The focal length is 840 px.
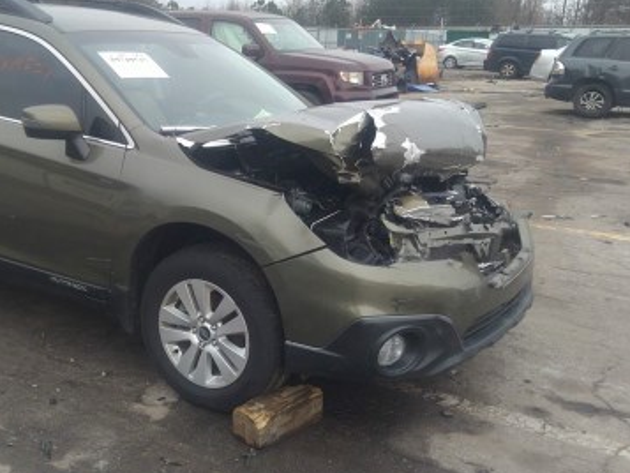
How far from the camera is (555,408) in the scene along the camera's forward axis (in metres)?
4.24

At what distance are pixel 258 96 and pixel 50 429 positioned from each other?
7.50 feet

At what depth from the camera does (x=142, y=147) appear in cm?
394

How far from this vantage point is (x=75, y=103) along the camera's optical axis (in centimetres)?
415

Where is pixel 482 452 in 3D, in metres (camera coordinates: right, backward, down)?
(0.74, -3.74, 0.96)

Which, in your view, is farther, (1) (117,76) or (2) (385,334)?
(1) (117,76)

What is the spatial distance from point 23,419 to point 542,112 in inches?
682

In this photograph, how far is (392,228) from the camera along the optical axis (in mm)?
3762

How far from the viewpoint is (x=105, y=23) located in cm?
472

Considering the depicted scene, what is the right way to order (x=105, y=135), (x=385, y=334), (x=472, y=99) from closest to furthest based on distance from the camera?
(x=385, y=334) < (x=105, y=135) < (x=472, y=99)

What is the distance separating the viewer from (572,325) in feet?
17.8

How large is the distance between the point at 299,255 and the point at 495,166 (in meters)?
8.45

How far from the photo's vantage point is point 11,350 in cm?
452

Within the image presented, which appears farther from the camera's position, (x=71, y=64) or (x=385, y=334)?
(x=71, y=64)

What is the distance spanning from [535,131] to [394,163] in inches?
497

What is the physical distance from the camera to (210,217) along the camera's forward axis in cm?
368

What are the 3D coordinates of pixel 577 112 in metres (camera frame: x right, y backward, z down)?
(5.44, -18.05, -2.57)

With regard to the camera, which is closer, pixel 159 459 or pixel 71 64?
pixel 159 459

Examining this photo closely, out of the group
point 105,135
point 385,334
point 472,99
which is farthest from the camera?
point 472,99

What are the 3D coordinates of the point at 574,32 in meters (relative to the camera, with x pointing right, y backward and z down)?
(10.99, -37.11, -8.66)

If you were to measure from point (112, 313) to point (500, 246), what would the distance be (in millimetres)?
1991

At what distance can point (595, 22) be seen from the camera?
196 feet

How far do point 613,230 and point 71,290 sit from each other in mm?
5521
